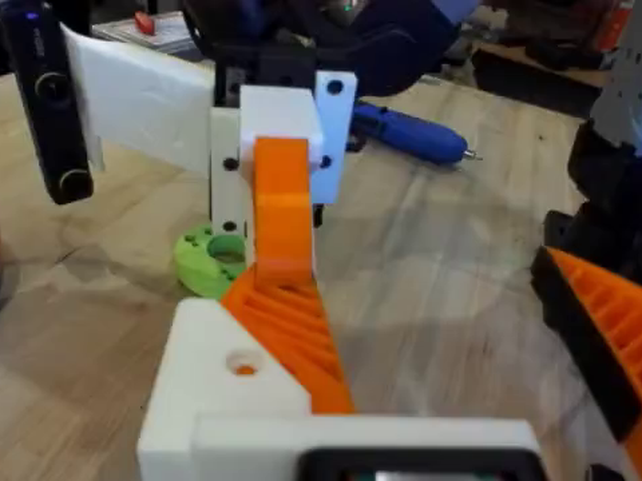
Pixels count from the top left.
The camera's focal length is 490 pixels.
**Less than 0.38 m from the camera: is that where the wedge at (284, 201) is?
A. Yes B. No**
A

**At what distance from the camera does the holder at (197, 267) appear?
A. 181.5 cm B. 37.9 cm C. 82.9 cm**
B

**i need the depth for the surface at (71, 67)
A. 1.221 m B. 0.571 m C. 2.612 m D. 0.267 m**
D

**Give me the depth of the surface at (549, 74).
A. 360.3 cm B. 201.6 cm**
B

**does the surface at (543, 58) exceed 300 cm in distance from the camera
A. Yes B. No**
B

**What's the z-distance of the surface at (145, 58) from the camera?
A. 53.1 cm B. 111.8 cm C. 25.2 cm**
C

